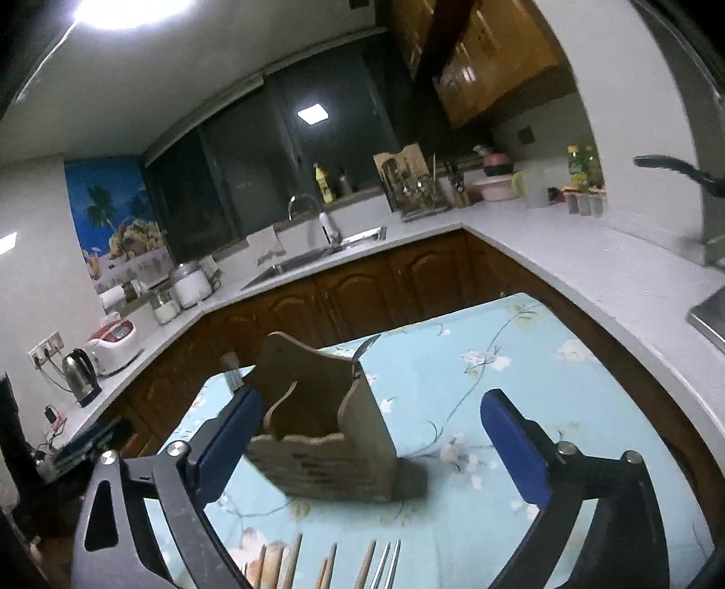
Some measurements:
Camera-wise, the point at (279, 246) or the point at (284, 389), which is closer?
point at (284, 389)
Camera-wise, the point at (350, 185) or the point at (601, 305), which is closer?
point at (601, 305)
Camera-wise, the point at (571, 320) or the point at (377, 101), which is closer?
point at (571, 320)
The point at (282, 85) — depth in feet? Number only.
4.8
